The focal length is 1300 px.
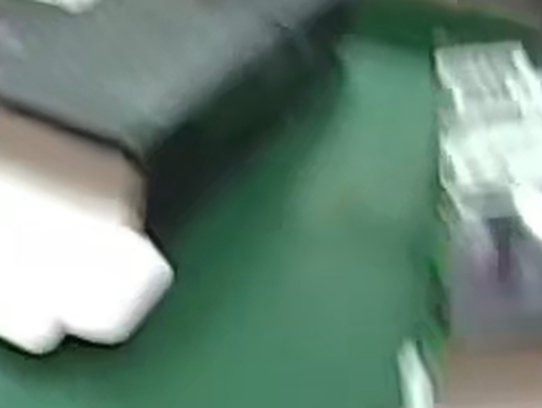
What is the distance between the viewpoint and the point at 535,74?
0.585 m

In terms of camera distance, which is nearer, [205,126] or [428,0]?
[205,126]

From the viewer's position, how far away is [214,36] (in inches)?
24.27

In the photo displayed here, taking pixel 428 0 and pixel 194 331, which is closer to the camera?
pixel 194 331

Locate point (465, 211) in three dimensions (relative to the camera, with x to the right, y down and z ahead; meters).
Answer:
(0.083, 0.003, 0.546)

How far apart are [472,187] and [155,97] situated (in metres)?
0.144

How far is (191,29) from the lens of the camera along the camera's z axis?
62.3 centimetres

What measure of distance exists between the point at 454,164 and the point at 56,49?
19.3cm

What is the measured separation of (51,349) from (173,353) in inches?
2.01

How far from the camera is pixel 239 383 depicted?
0.542 meters

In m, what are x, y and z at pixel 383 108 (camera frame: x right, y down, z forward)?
(0.058, -0.049, 0.671)

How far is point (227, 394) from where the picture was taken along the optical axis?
0.540 m

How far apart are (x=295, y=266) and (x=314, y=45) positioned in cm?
12.2

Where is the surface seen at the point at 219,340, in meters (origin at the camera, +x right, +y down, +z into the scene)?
(-0.022, 0.059, 0.559)

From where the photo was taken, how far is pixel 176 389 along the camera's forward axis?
543 mm

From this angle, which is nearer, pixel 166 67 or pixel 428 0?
pixel 166 67

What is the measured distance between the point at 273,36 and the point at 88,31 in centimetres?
8.8

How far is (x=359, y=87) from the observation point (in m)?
0.682

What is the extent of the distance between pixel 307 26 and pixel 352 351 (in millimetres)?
174

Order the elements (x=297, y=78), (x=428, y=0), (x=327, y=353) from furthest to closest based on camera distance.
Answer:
1. (x=428, y=0)
2. (x=297, y=78)
3. (x=327, y=353)

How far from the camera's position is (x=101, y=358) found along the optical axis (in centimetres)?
55.3

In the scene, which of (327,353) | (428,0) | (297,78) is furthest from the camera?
(428,0)

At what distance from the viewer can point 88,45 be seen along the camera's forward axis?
611mm
